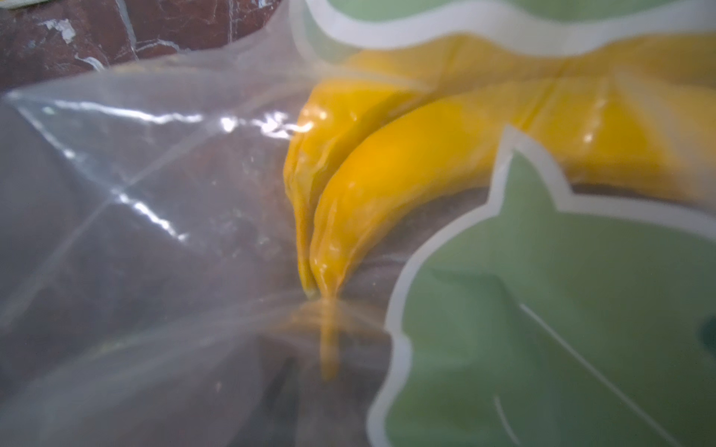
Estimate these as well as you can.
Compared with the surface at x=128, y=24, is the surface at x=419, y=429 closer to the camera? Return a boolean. True
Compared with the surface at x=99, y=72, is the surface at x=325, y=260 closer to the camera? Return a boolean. True
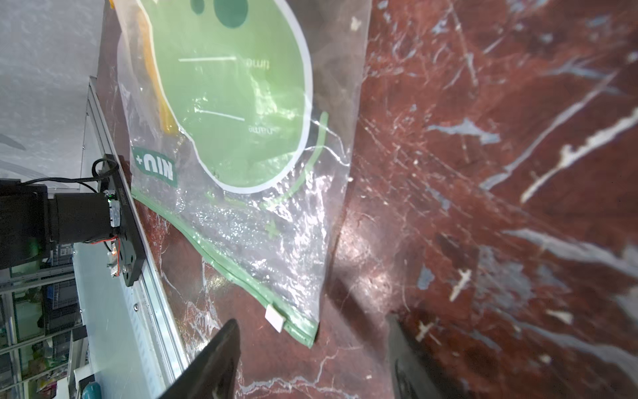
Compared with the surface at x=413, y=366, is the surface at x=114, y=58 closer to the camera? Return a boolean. False
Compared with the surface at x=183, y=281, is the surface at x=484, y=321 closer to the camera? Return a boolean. True
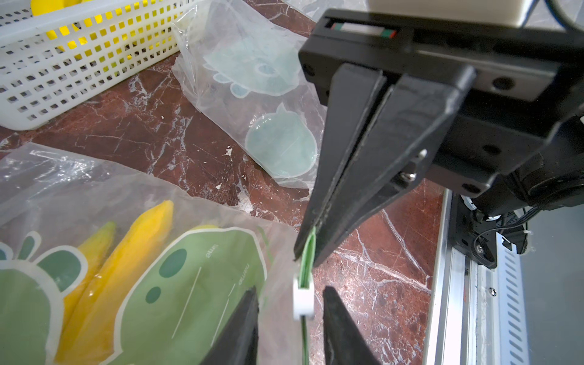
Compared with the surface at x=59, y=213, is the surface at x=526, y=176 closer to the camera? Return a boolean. False
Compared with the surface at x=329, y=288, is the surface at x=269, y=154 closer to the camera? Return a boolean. False
